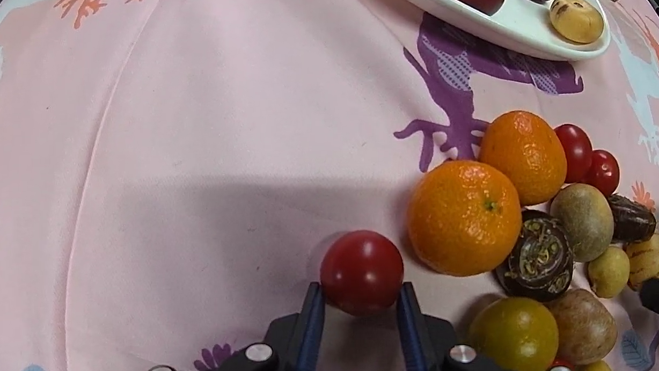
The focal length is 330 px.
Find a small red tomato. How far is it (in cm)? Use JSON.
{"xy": [363, 267], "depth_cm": 11.1}
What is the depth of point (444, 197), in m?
0.114
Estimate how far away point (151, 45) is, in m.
0.139
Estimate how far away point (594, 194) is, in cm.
13.7
